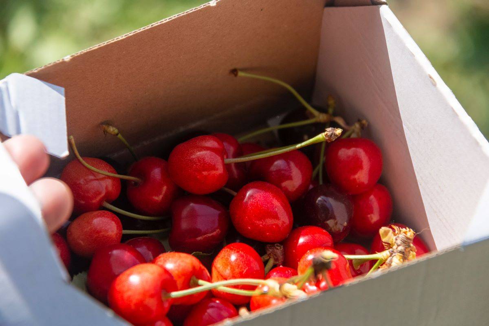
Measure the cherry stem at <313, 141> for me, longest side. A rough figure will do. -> It measures roughly 48 millimetres.
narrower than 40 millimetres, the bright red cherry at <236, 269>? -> Yes.
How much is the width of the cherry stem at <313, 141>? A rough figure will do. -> About 2 millimetres.
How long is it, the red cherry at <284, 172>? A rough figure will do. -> I'd put the red cherry at <284, 172> at 26 millimetres.
